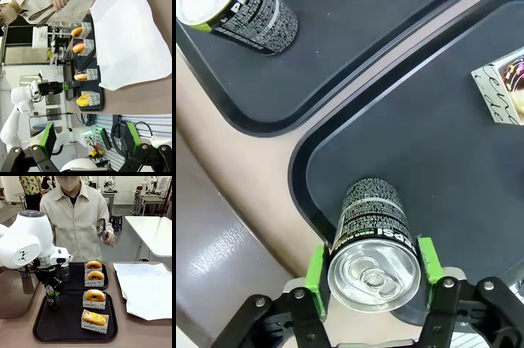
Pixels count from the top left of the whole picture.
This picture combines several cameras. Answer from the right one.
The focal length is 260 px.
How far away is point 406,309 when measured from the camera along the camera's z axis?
0.899ft

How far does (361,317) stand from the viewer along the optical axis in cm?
28.7

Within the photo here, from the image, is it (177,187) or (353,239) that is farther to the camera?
(177,187)

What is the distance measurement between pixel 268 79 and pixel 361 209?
163 millimetres

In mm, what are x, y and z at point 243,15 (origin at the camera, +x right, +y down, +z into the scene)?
(-66, -99, 133)

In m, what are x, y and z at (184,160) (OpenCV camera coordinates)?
(-0.194, -0.018, 0.264)

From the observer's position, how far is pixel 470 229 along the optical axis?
0.808 feet

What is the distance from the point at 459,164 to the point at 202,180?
0.275 metres

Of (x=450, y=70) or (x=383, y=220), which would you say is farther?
(x=450, y=70)

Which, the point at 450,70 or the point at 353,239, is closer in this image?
the point at 353,239

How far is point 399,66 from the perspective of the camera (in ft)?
0.719

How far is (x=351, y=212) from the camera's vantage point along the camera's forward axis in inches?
6.11

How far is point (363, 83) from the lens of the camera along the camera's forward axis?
0.744 ft

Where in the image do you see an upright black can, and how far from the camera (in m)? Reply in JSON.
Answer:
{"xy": [375, 243], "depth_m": 0.117}

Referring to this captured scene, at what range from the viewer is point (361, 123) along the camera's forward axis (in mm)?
235

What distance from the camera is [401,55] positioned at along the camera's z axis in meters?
0.217

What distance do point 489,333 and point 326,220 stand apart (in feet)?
0.651

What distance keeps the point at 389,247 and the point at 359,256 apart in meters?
0.015
